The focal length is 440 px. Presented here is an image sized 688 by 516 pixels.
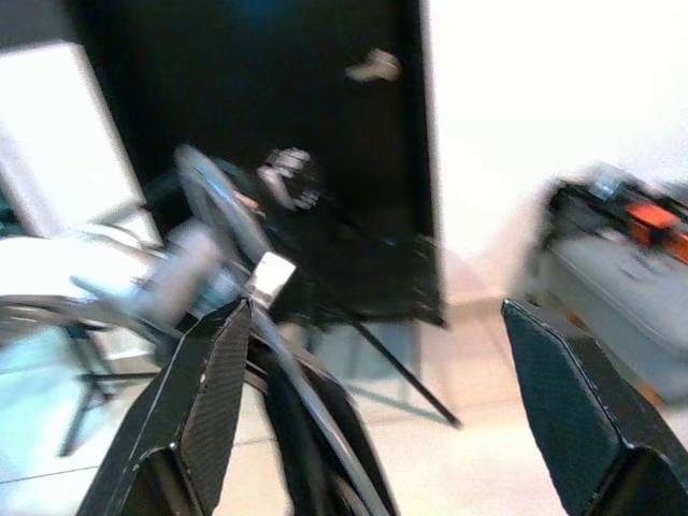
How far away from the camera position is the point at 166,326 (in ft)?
0.700

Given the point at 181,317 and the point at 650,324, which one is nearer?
the point at 181,317

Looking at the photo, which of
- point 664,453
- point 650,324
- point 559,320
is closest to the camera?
point 664,453

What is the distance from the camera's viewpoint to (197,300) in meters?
0.215

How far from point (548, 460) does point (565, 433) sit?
0.041 feet

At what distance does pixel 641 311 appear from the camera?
0.910m

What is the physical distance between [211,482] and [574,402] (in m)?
0.066

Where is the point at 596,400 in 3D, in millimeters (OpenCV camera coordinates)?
(43, 25, 73)

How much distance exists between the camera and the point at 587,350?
0.082m

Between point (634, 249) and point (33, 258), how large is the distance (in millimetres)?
1169

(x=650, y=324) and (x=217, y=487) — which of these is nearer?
(x=217, y=487)

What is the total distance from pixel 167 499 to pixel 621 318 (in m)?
1.123

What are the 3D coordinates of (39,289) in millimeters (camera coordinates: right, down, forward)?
(-177, 22, 253)

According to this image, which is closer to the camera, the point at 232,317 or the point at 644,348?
the point at 232,317

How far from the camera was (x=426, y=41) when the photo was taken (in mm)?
1037

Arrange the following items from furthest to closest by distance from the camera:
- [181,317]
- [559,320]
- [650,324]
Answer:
[650,324], [181,317], [559,320]

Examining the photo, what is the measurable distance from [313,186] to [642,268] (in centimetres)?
77.4

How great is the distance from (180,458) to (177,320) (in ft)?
0.511

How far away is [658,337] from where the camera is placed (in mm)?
873

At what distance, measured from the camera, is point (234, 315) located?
0.098m

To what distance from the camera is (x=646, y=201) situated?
1.105 m

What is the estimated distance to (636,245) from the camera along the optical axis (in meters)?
1.033

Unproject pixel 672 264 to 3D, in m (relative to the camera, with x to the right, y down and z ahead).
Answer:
(0.738, 0.030, 0.962)
